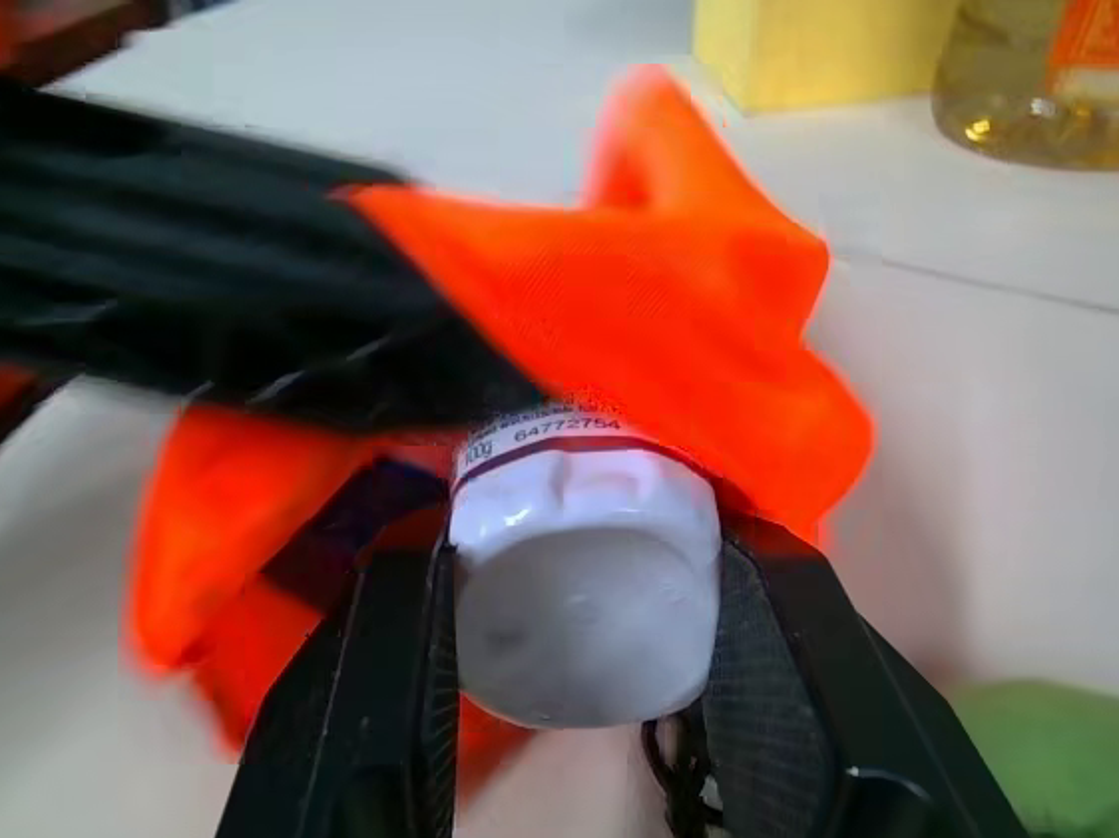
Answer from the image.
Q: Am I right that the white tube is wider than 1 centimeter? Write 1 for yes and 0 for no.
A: 1
